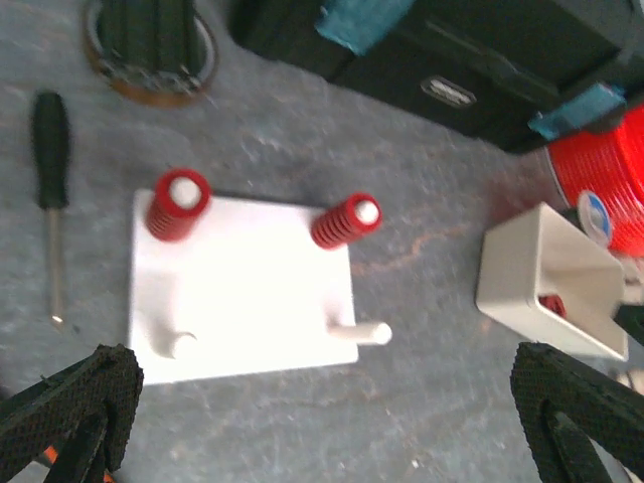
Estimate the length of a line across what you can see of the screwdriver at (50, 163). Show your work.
Physical size: about 12.1 cm
Edge pixels: (50, 92), (50, 294)
Apparent size = 294 - 92 = 202 px
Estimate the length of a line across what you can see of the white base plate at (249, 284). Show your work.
Physical size: about 15.8 cm
Edge pixels: (131, 288), (349, 268)
Apparent size = sqrt((349 - 131)^2 + (288 - 268)^2) = 219 px
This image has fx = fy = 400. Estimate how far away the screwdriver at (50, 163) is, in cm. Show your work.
Distance from the camera = focal length * physical size / apparent size = 400 * 12.1 / 202 = 24.0 cm
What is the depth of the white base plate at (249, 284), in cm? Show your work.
Distance from the camera = focal length * physical size / apparent size = 400 * 15.8 / 219 = 28.9 cm
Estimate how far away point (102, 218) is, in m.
0.25
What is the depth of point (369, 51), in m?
0.32
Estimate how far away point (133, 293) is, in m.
0.23
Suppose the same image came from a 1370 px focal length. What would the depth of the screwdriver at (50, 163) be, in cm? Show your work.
Distance from the camera = focal length * physical size / apparent size = 1370 * 12.1 / 202 = 82.1 cm
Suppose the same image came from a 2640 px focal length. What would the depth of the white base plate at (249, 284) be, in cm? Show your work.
Distance from the camera = focal length * physical size / apparent size = 2640 * 15.8 / 219 = 190.5 cm
